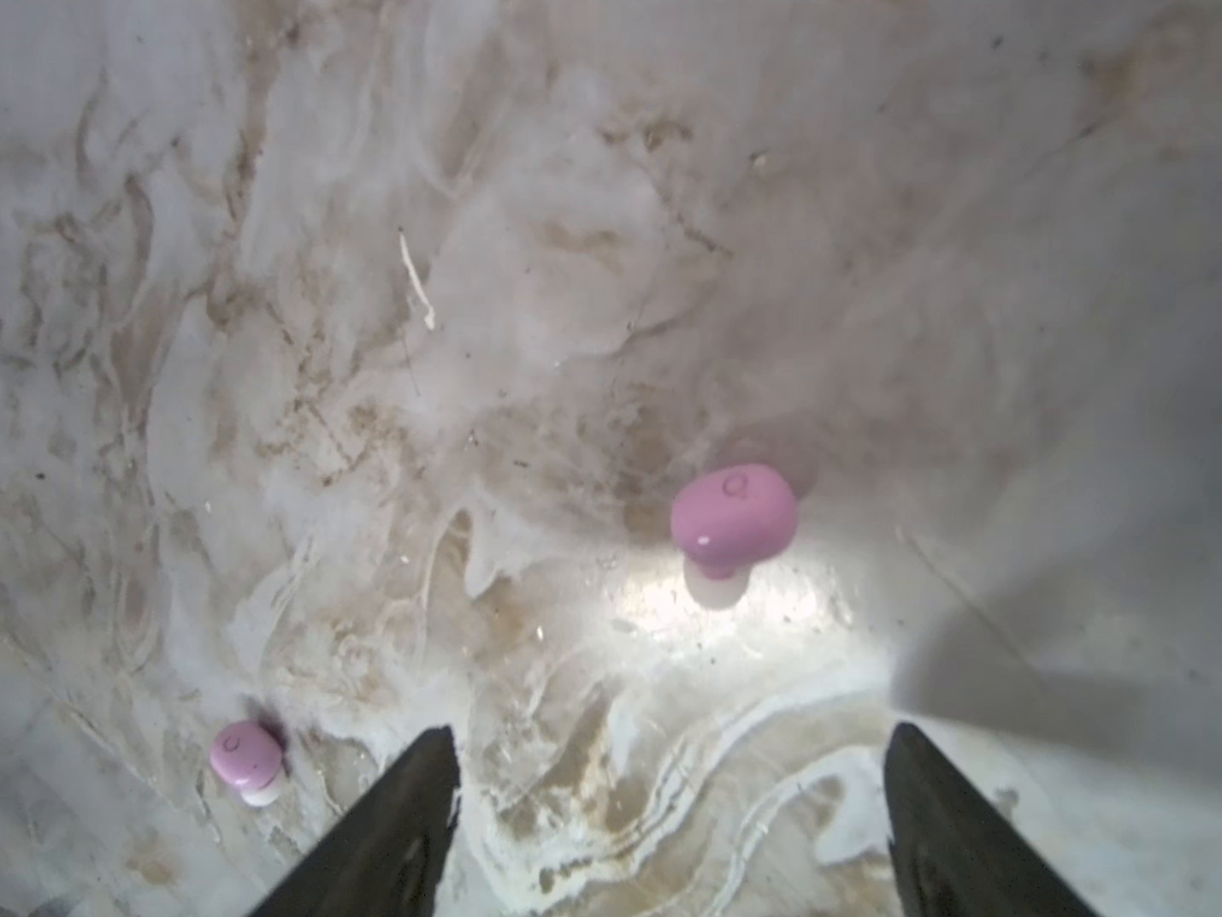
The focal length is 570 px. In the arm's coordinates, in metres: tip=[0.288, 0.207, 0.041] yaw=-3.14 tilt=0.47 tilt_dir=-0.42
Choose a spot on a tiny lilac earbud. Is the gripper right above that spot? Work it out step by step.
Tiny lilac earbud: at (247, 757)
Where the gripper would land: (717, 661)
Offset right in the image ≈ -0.150 m
Offset up in the image ≈ -0.070 m
Image right, in the arm's axes = (cos(yaw), sin(yaw)) = (cos(-3.14), sin(-3.14)) = (-1.000, -0.002)
Image up, in the arm's axes = (-sin(yaw), cos(yaw)) = (0.002, -1.000)
Move = offset right * image right + offset up * image up = -0.150 * (-1.000, -0.002) + (-0.070) * (0.002, -1.000) = (0.150, 0.070) m
Goal = tip + move = (0.288, 0.207) + (0.150, 0.070) = (0.438, 0.277) m
Distance to move = sqrt(0.150^2 + 0.070^2) = 0.166 m
Lined up (within 0.02 m)? 0.166 >= 0.02, so no
